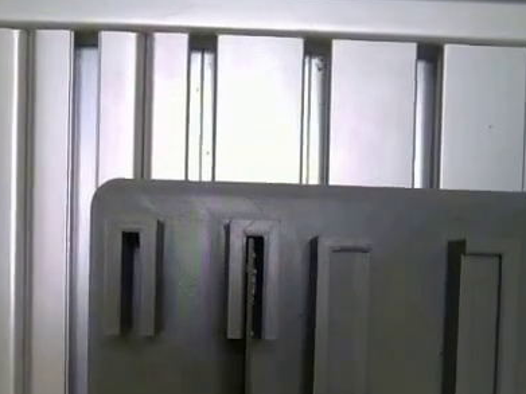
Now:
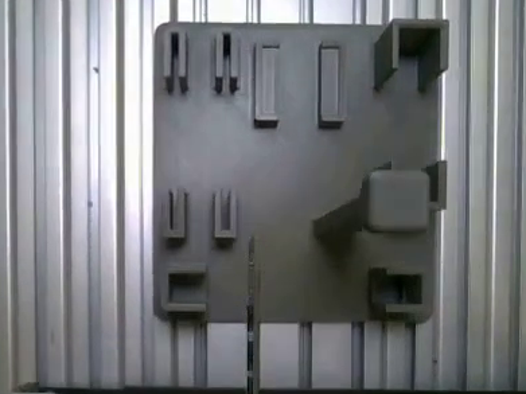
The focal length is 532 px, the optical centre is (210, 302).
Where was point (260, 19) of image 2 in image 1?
[327, 177]
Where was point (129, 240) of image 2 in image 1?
out of view
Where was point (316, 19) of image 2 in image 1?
[447, 181]
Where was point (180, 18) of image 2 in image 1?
[156, 167]
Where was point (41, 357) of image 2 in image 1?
out of view
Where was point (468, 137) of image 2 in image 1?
out of view
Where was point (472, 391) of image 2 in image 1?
out of view
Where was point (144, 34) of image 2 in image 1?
[78, 200]
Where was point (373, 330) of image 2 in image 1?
out of view
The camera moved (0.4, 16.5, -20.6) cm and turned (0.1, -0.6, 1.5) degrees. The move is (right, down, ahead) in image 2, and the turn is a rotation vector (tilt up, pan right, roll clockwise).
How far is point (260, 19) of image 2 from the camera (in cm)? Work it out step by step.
In image 1: (327, 177)
Lens distortion: small
Corrected for the turn = (327, 177) rotated by (-0.1, 0.6, -1.5) degrees = (329, 175)
Disparity in y = 175 - 19 = 156 px
Pixels from centre = 175 - 302 = -127 px
Depth = (focal length * move down - pixels from centre * move ahead) / disparity = (532 * 16.5 - (-127) * (-20.6)) / 156 = (8778 - 2616.2) / 156 = 6161.8 / 156 = 39.5 cm
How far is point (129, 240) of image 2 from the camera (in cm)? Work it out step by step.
In image 1: out of view, so can't triangulate
Estimated depth ~ 39.4 cm
